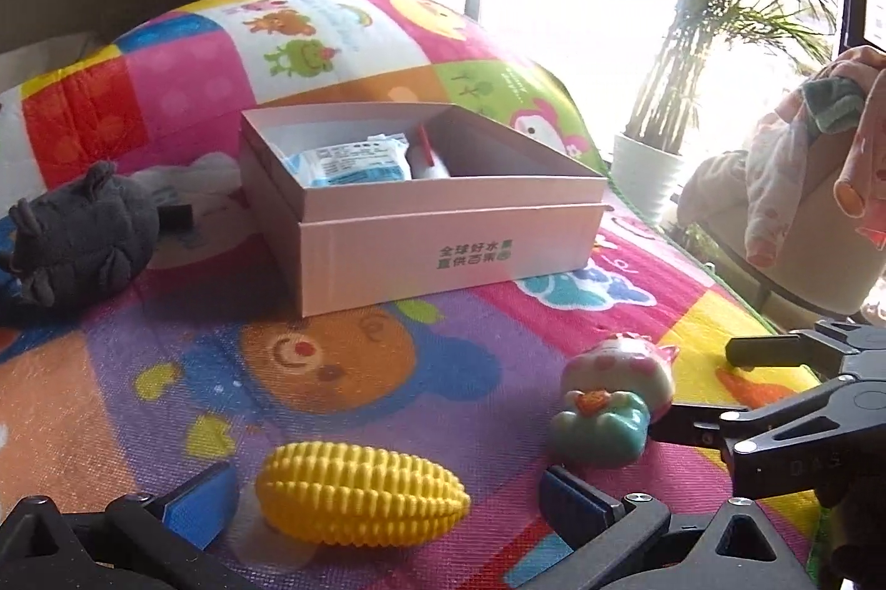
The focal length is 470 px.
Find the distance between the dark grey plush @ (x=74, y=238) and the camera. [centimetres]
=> 20.0 centimetres
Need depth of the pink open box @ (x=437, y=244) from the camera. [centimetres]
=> 23.9 centimetres
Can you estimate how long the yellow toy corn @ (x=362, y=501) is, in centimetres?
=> 6.8 centimetres
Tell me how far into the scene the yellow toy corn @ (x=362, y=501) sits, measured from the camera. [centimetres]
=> 12.1 centimetres
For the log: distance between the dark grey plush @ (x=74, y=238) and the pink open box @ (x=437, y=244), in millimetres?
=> 194 millimetres
